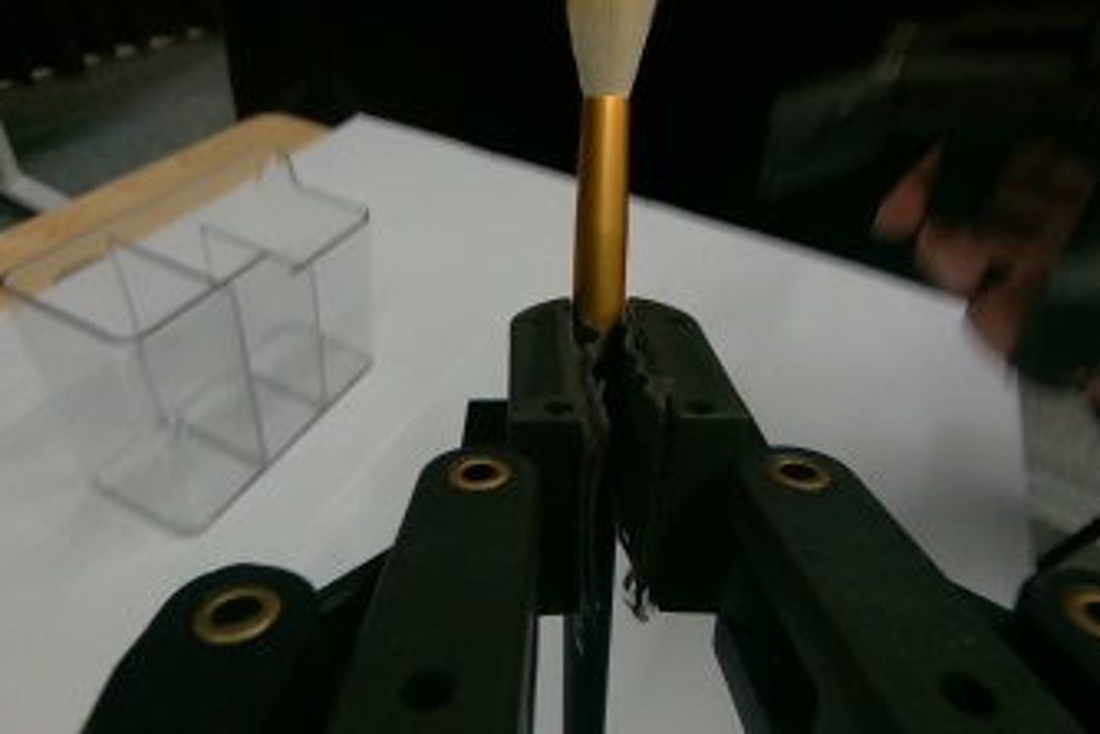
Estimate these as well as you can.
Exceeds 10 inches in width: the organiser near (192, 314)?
No.

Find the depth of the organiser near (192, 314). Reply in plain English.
9.2 inches from the camera.

